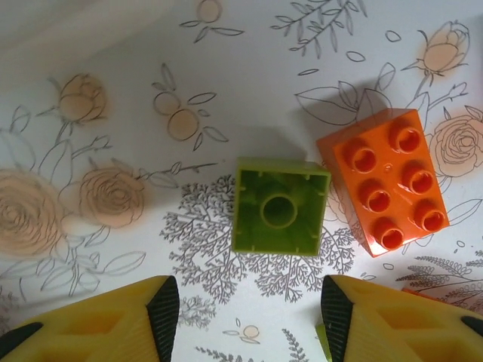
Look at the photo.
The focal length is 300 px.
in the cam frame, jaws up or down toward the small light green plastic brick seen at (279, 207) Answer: Up
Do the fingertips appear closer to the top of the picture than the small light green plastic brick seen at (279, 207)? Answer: No
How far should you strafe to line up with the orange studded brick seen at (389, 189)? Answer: Right: 5.0 centimetres
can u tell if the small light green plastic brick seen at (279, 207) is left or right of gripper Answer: Right
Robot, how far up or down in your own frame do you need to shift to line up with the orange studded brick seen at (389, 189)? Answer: Up: 2.3 centimetres
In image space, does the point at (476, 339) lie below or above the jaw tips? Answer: Below
